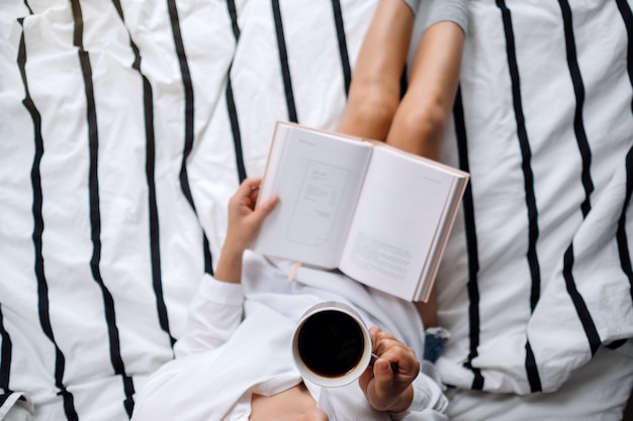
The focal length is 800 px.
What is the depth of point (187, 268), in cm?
123.0
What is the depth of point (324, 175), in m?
1.13
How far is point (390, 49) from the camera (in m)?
1.20
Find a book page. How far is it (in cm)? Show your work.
Position in the image: (395, 222)
Endpoints: (377, 287), (416, 160)
Apparent size = sqrt((416 - 377)^2 + (287 - 160)^2) = 133 px
Physical size: about 18.5 cm
Distance from the camera = focal length * physical size / apparent size = 800 * 18.5 / 133 = 111.3 cm
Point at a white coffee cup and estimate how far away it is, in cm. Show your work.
Position in the image: (332, 344)
Endpoints: (327, 302), (336, 386)
Apparent size = sqrt((336 - 327)^2 + (386 - 302)^2) = 84 px
Physical size: about 9.7 cm
Distance from the camera = focal length * physical size / apparent size = 800 * 9.7 / 84 = 92.4 cm
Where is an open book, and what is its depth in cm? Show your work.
Position in the image: (359, 209)
Endpoints: (264, 175), (446, 239)
Apparent size = sqrt((446 - 264)^2 + (239 - 175)^2) = 193 px
Physical size: about 27.1 cm
Distance from the camera = focal length * physical size / apparent size = 800 * 27.1 / 193 = 112.3 cm
